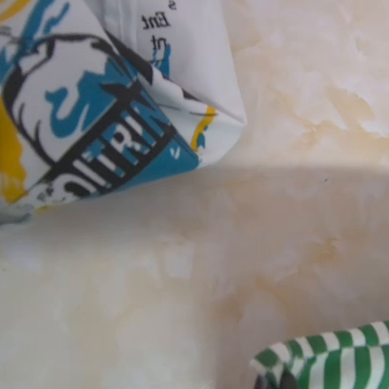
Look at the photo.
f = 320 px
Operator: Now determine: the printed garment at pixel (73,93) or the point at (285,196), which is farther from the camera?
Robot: The point at (285,196).
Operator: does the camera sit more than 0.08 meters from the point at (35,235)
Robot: yes
